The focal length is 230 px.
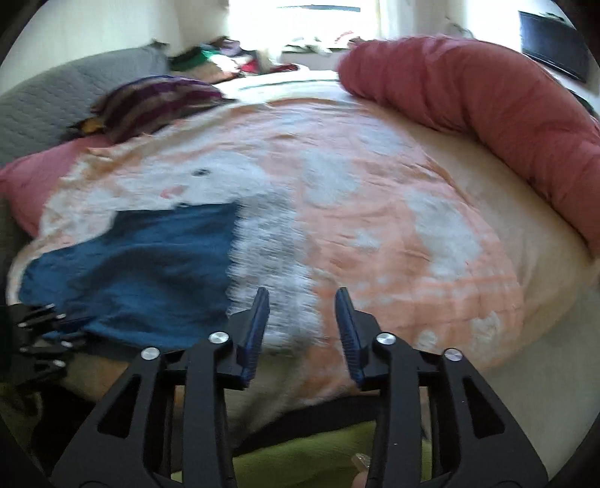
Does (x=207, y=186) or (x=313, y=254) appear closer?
(x=313, y=254)

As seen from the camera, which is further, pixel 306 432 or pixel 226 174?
pixel 226 174

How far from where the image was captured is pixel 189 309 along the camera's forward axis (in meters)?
0.192

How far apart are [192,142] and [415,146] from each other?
56.0 centimetres

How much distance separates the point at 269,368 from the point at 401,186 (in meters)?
0.298

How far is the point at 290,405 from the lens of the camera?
149 mm

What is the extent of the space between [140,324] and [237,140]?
458 mm

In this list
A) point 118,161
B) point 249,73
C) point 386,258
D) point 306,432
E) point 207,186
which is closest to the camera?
point 306,432

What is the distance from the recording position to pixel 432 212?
0.868ft

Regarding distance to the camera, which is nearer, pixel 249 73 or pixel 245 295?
pixel 245 295

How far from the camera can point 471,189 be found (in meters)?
0.302

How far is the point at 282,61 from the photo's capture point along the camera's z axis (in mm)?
2139

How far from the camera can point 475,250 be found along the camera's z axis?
21.3 cm

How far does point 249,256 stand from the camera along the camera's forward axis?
0.225m

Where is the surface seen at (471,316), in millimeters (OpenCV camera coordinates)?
(163, 73, 165)

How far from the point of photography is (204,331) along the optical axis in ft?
0.581

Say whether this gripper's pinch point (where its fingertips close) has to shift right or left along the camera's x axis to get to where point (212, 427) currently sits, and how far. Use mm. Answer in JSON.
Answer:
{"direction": "left", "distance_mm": 22}

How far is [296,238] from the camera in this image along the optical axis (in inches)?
9.38

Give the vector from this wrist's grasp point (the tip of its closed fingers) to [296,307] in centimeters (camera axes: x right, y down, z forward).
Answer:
(-0.3, 1.9, 5.4)

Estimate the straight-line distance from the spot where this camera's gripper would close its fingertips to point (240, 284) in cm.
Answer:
9.2

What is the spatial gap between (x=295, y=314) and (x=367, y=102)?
76.1 cm

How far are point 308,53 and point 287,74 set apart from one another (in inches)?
52.31

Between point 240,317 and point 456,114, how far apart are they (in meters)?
0.657

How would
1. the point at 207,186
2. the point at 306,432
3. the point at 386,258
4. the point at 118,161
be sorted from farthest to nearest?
the point at 118,161 → the point at 207,186 → the point at 386,258 → the point at 306,432

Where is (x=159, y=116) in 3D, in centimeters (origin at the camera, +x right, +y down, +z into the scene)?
(-52.2, -45.8, 65.1)

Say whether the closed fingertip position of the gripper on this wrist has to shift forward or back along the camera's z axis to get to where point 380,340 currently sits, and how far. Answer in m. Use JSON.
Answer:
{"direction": "back", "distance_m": 0.057}

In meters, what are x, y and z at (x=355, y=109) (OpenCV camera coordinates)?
(0.170, -0.398, 0.613)
